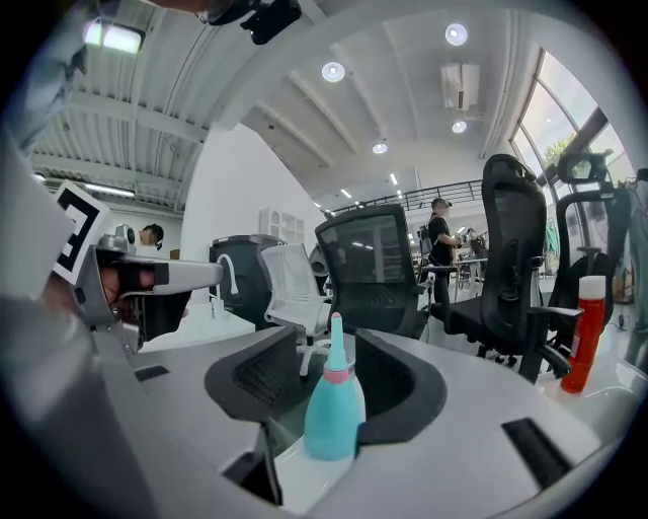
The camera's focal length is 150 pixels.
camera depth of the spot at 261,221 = 2.58 m.
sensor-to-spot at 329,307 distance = 0.90 m.
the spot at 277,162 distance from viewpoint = 3.06 m.
